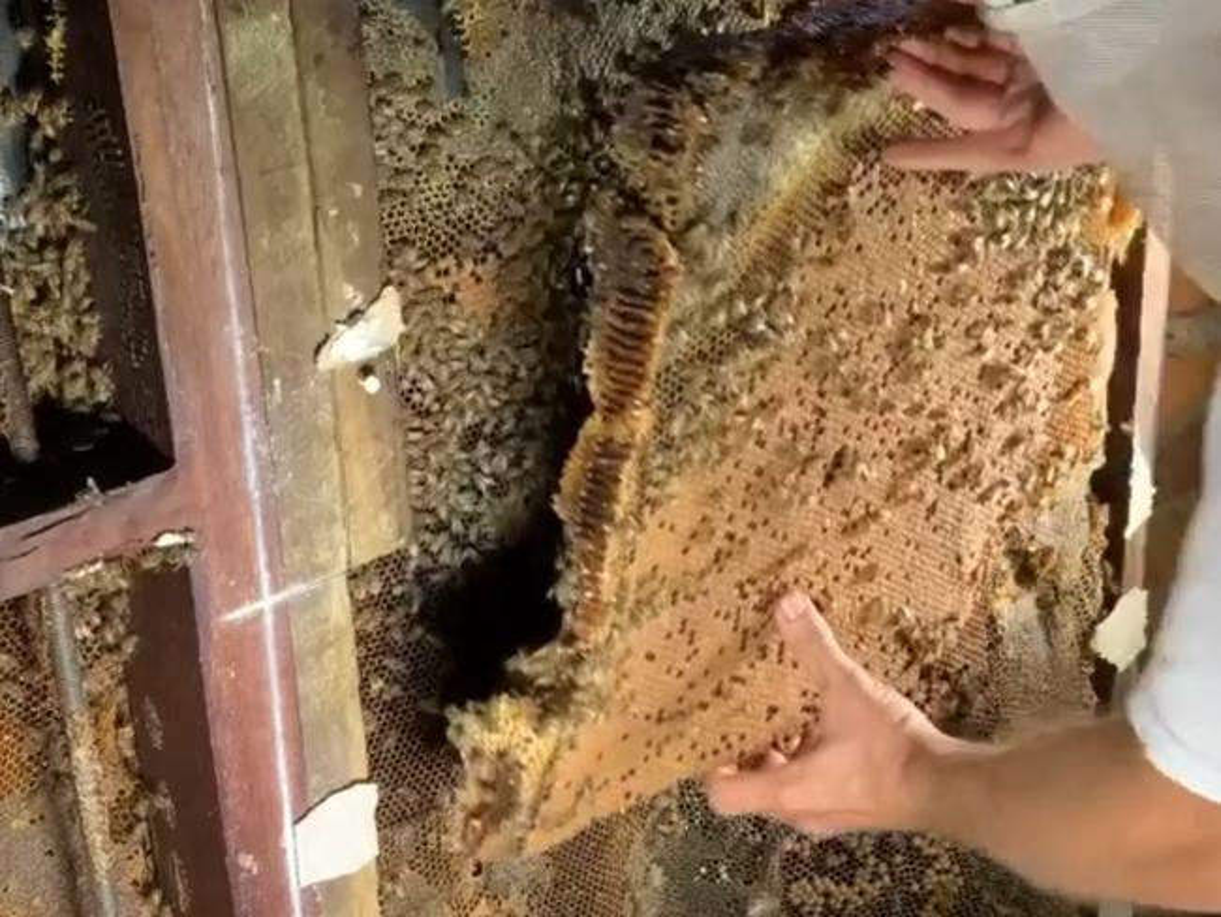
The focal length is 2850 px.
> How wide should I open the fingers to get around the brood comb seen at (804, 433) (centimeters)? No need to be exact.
24 centimeters
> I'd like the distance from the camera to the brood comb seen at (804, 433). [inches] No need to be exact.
49 inches
